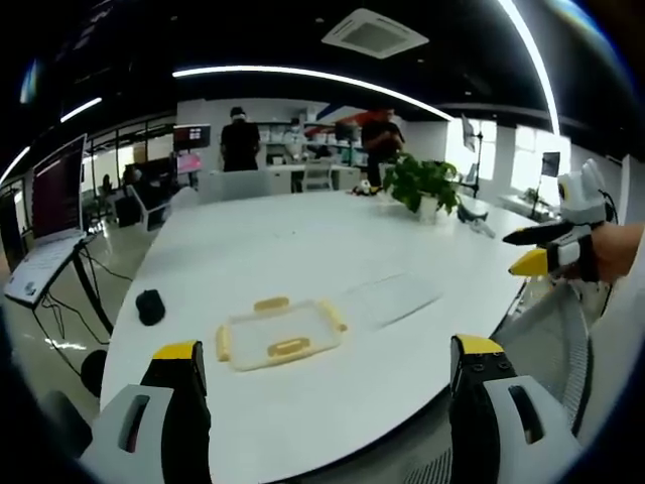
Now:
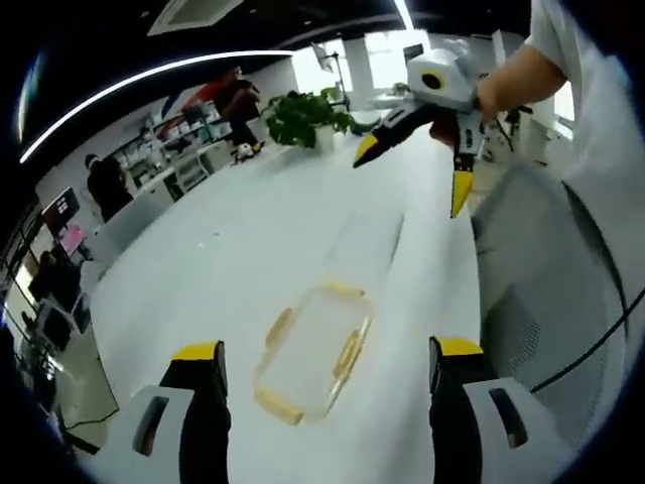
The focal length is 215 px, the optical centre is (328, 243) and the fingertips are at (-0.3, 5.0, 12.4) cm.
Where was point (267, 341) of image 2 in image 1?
[255, 307]
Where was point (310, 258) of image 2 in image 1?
[334, 285]
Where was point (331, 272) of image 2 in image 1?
[335, 301]
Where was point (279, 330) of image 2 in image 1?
[268, 307]
